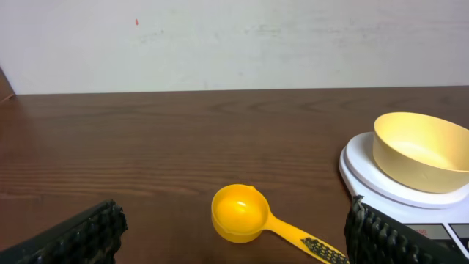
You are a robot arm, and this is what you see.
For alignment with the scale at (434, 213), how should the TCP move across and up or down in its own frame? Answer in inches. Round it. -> The in-plane displacement from the gripper axis to the scale at (434, 213) amounts to 9 in to the right and 5 in down.
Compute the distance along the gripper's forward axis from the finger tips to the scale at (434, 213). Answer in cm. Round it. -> 12 cm forward.
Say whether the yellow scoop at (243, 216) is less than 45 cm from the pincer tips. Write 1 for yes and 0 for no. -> 1
